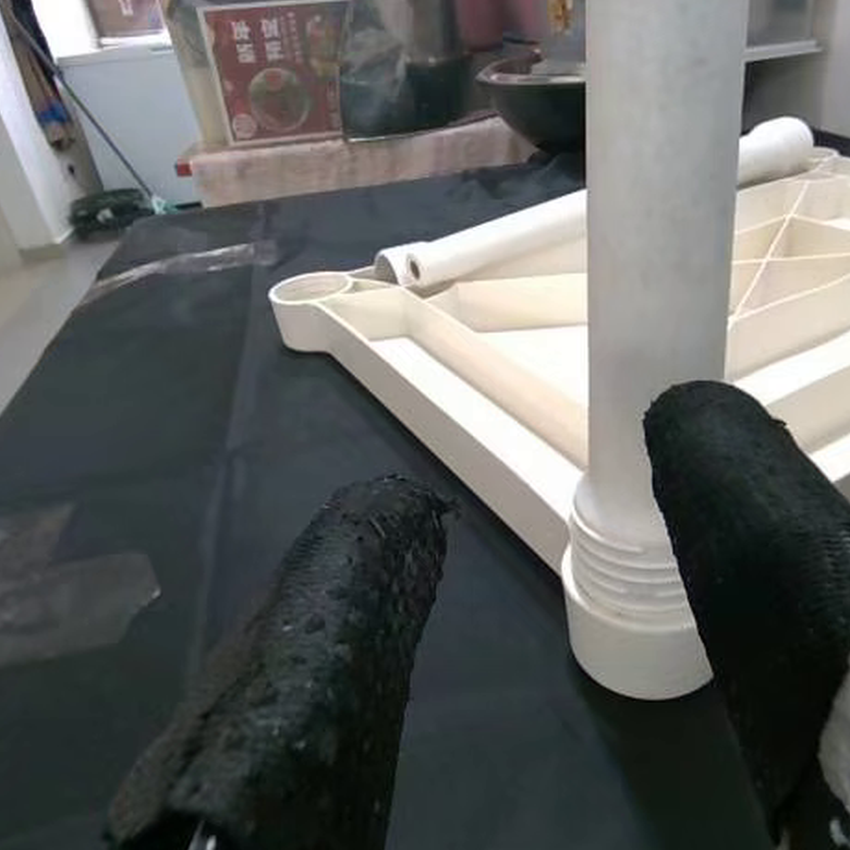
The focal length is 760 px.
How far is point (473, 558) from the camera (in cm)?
30.9
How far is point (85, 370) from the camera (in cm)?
50.7
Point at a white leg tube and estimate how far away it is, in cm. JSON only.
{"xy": [664, 48], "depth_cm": 15.1}
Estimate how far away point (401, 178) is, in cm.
117.7
